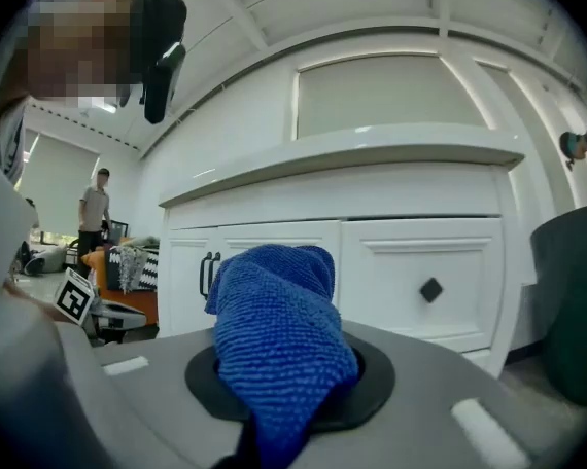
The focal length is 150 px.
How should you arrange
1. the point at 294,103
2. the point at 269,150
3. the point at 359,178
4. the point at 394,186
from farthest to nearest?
the point at 294,103 > the point at 269,150 > the point at 359,178 > the point at 394,186

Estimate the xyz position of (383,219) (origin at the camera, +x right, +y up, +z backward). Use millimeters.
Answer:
(139, 23, -221)

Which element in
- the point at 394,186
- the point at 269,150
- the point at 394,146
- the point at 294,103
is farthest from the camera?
the point at 294,103

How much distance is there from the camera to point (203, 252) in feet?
1.24

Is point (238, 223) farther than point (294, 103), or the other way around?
point (294, 103)

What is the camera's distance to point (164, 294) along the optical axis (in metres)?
0.44

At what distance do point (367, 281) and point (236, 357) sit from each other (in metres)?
0.22

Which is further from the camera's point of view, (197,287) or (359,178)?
(197,287)

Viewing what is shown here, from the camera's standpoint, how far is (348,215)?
24.2cm

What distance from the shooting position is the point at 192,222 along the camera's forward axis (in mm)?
410

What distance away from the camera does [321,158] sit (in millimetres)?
244

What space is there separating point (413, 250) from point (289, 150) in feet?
0.85

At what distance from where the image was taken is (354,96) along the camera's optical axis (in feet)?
3.07

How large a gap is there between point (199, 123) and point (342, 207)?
229.0 centimetres

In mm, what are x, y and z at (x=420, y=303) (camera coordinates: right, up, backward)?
(189, -103, -181)

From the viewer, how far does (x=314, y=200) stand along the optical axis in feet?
0.88

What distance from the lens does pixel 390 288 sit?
20.3 cm

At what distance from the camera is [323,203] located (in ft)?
0.86

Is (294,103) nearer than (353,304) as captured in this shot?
No

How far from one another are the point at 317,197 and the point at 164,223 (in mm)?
575

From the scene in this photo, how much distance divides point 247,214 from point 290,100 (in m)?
1.29

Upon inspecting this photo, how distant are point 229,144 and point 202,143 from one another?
1.714ft

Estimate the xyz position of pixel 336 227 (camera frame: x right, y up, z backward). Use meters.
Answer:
(0.069, 0.011, -0.248)
